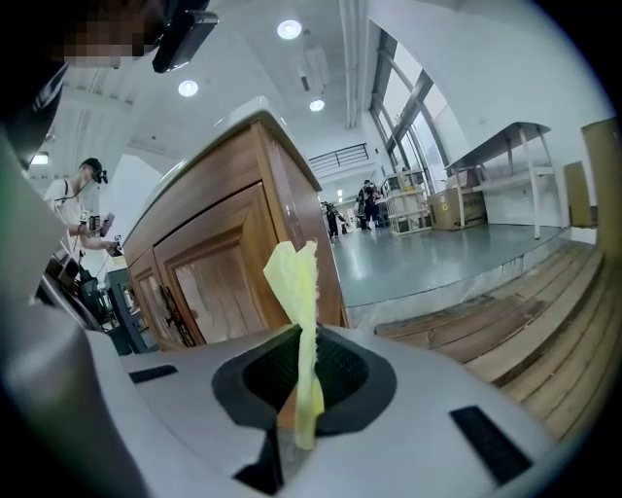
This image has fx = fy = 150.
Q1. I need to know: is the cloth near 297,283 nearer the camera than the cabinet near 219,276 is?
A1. yes

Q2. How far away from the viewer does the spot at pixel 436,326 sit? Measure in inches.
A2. 15.1 inches

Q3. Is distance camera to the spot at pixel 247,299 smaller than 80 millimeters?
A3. no

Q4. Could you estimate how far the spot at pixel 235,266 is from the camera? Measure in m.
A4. 0.167 meters

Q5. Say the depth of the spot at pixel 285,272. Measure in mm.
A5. 99 millimeters

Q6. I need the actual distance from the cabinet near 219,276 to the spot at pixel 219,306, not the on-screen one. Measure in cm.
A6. 5.0 centimeters

